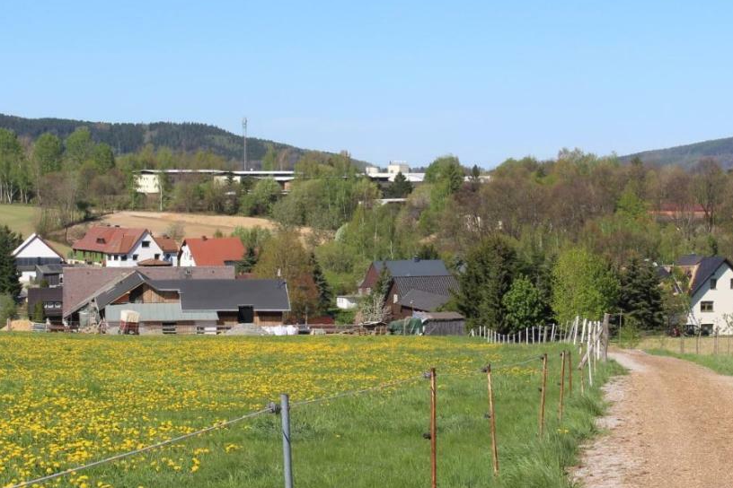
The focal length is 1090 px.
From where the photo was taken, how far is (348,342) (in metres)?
58.7

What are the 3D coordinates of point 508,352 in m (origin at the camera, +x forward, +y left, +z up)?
(50.54, -6.58, -5.05)

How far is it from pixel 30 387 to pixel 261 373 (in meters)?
9.57

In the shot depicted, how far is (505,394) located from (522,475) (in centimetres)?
1352

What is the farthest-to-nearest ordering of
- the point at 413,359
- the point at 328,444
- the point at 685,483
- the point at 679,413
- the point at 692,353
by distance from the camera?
1. the point at 692,353
2. the point at 413,359
3. the point at 679,413
4. the point at 328,444
5. the point at 685,483

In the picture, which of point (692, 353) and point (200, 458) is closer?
point (200, 458)

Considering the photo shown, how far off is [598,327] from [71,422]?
31.6 meters

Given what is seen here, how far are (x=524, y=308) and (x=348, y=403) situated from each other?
51.5 metres

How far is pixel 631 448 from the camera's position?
1766 centimetres

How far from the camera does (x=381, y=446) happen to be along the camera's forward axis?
1783 centimetres

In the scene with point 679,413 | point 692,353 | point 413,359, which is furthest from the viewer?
point 692,353

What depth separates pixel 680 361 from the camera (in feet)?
154

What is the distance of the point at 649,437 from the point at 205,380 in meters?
15.6

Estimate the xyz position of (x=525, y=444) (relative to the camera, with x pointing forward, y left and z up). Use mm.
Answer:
(16091, -2329, -2953)

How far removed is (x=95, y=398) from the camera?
81.2 feet

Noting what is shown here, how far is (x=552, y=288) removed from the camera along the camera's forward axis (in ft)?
253

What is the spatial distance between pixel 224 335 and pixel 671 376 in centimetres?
4183

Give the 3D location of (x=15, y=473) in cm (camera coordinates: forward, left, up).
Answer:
(1435, 464, -304)

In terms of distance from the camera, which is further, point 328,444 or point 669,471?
point 328,444

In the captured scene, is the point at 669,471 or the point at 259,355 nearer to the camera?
the point at 669,471

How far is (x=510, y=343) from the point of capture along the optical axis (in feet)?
217

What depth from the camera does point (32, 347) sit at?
48.5 meters

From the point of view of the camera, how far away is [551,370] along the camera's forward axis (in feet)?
122
